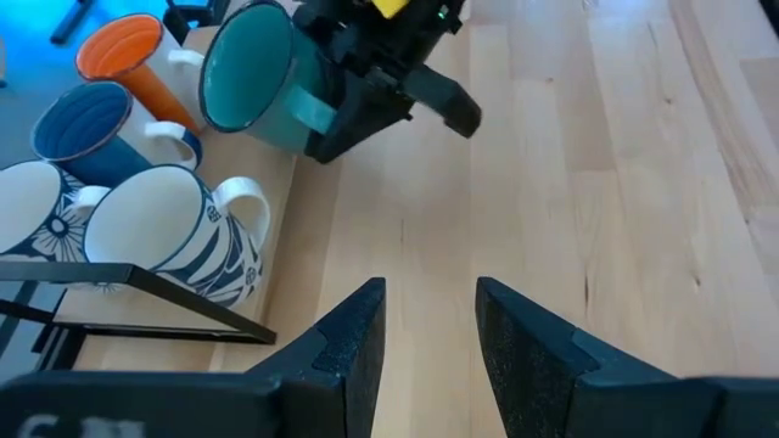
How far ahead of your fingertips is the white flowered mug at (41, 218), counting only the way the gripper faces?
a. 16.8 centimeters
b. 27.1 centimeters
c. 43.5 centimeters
a.
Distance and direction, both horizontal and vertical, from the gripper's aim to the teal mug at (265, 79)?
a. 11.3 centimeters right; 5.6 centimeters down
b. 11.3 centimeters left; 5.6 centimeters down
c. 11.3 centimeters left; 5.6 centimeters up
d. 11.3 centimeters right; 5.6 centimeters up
c.
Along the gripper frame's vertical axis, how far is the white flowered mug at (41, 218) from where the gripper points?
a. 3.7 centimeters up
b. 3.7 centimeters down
b.
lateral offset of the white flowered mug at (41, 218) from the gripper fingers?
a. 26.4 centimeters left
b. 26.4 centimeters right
a.
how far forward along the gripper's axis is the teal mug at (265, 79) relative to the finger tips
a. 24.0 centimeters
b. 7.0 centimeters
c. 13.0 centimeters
a.
